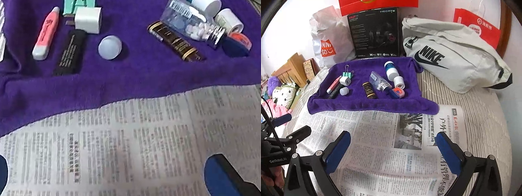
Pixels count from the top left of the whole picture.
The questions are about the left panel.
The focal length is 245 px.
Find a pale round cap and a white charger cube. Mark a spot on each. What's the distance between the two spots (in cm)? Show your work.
Pale round cap: at (110, 48), depth ~ 25.9 cm
White charger cube: at (88, 20), depth ~ 27.9 cm
Difference in the image plane ~ 4.5 cm
Depth difference = 27.9 - 25.9 = 2.0 cm
Distance = sqrt(difference in the image plane**2 + depth difference**2) = sqrt(4.5**2 + 2.0**2) = 4.9 cm
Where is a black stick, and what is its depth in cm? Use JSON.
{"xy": [70, 53], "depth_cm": 26.5}
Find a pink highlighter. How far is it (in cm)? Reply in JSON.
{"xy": [46, 33], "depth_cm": 28.4}
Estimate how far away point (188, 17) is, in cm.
28.0
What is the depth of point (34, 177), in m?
0.201
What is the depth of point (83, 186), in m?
0.198
